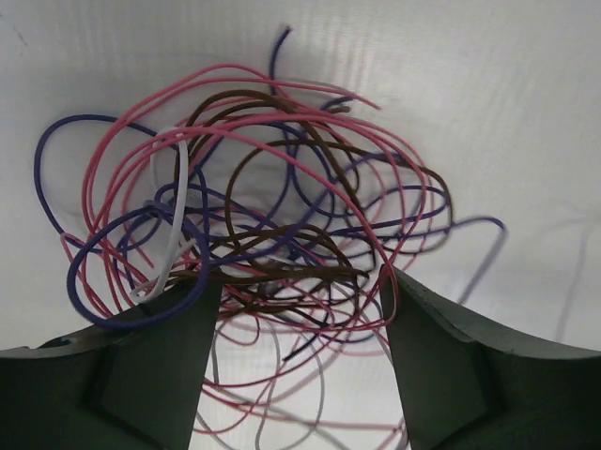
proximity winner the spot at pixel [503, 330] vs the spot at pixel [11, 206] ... The spot at pixel [503, 330].
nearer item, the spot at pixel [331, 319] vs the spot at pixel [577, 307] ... The spot at pixel [331, 319].
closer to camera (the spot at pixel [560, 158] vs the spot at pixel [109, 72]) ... The spot at pixel [109, 72].
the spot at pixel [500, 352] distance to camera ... 6.3 cm.
